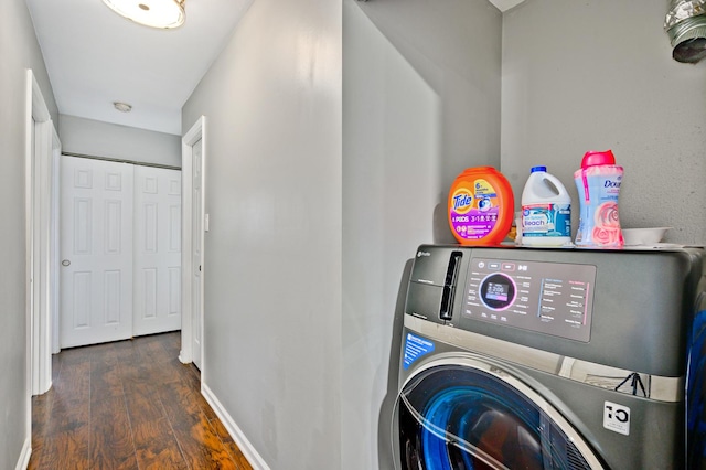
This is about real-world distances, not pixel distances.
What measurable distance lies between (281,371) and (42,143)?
8.63 feet

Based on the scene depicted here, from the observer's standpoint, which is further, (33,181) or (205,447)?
(33,181)

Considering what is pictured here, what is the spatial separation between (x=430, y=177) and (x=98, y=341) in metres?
4.25

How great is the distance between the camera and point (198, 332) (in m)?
3.02

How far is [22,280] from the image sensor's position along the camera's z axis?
1.86 m

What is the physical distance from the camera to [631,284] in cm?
64

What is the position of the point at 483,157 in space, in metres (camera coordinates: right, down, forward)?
(0.62, -0.37, 1.59)

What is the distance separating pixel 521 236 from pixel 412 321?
0.51 m

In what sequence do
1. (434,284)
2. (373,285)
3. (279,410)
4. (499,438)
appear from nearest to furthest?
(499,438)
(434,284)
(373,285)
(279,410)

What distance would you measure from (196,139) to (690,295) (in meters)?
3.18

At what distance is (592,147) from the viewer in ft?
4.49

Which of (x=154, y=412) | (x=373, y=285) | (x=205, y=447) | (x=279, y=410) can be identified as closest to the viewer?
(x=373, y=285)

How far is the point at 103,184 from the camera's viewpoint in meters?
3.79

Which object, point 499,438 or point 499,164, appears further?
point 499,164

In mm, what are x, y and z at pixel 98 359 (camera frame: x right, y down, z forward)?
(-2527, 1234, 3330)

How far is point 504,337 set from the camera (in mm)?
794

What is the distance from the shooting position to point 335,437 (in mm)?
1149

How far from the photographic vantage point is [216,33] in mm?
2141

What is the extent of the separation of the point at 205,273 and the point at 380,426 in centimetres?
192

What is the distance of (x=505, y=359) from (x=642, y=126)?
1.10m

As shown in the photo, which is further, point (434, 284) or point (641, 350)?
point (434, 284)

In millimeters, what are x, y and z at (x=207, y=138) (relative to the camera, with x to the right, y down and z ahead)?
(-1094, -728, 2527)

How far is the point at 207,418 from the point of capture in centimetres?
226
